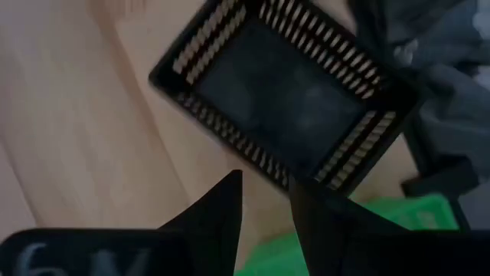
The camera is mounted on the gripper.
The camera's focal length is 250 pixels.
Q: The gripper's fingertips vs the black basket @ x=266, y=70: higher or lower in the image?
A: In the image, the gripper's fingertips appear lower than the black basket @ x=266, y=70.
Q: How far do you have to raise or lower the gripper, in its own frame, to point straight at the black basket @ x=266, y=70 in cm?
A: I'd say 3.9 centimetres up.
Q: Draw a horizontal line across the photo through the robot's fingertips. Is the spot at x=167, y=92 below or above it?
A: The spot at x=167, y=92 appears above the robot's fingertips in the photo.
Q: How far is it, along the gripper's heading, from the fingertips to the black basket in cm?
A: Something like 13.3 centimetres.
